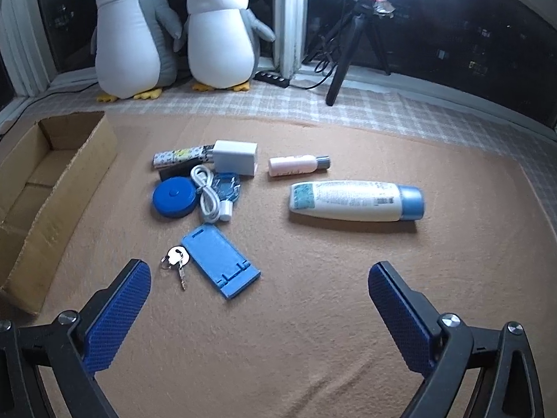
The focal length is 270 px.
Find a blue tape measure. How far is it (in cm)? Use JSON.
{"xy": [173, 198], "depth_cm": 27.0}
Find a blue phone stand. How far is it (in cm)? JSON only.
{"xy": [220, 259], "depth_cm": 23.2}
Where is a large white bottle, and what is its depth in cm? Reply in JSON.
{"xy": [356, 201], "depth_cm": 24.8}
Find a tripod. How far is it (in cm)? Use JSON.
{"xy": [359, 29], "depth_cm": 34.7}
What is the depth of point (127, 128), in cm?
38.3
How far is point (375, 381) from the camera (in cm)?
15.4
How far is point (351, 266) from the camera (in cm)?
22.9
